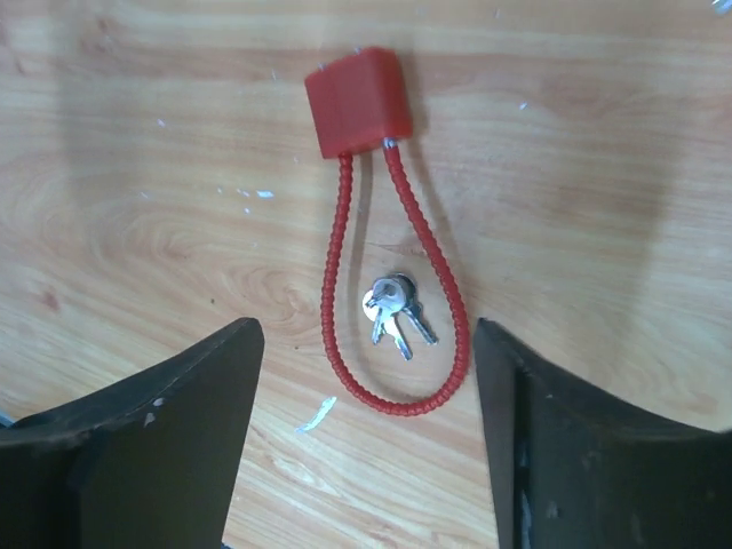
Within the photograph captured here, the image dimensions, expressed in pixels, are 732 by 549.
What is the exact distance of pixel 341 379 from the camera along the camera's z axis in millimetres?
208

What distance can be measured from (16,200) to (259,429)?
0.22 m

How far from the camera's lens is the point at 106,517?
0.07 m

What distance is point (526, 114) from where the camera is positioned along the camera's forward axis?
160 millimetres

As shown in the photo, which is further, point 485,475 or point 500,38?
point 485,475

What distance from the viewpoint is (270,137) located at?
0.21 m

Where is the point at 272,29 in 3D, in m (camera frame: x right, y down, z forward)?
(-0.038, -0.100, 0.199)

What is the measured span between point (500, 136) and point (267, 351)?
0.482ft

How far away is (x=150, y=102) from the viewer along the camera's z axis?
0.790 ft

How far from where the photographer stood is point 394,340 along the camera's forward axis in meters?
0.20

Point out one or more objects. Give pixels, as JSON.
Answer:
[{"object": "red cable lock", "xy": [360, 101]}]

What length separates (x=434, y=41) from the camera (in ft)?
0.56

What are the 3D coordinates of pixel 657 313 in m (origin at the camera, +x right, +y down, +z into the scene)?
(0.094, 0.013, 0.155)

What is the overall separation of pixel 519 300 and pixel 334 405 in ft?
0.33

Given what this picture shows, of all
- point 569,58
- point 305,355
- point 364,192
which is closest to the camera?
point 569,58

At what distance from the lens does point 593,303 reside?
164 millimetres

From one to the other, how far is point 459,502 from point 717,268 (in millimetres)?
135

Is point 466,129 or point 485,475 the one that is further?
point 485,475
